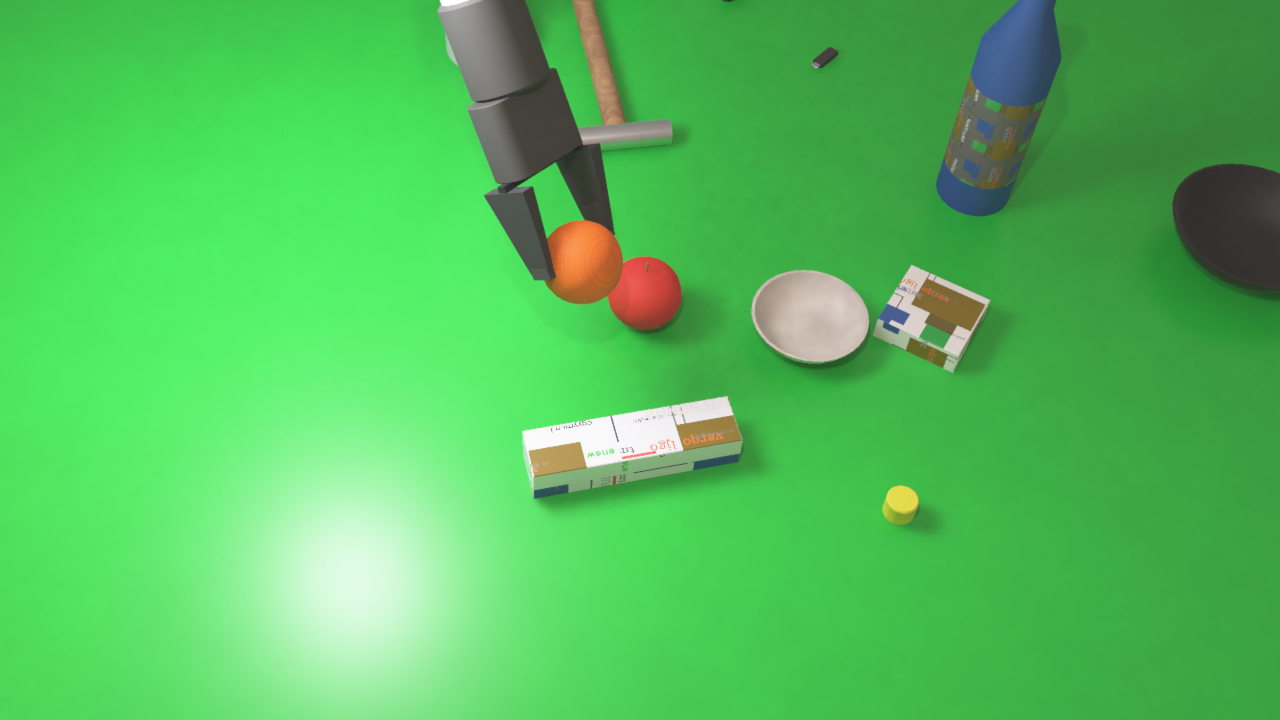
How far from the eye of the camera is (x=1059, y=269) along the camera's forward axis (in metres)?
1.39

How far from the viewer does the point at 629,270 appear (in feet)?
4.18

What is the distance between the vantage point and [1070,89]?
1553mm

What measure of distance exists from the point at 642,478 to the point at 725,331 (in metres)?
0.19

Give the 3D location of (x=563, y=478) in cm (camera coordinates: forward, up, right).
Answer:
(117.8, -10.0, -6.5)

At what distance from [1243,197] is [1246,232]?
38 millimetres

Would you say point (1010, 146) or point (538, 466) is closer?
point (538, 466)

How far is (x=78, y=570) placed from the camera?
44.48 inches

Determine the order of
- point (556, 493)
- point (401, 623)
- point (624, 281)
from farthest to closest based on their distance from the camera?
point (624, 281) > point (556, 493) > point (401, 623)

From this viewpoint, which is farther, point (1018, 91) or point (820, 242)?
point (820, 242)

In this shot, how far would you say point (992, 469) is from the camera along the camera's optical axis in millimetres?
1238

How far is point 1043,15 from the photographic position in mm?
1251

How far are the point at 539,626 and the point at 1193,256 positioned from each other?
0.74 meters

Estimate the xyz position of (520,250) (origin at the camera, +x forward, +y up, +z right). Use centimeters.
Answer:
(112.8, 8.9, -9.7)

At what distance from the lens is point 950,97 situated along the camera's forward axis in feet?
5.04

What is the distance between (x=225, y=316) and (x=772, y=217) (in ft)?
1.78

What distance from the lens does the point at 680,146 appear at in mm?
1465
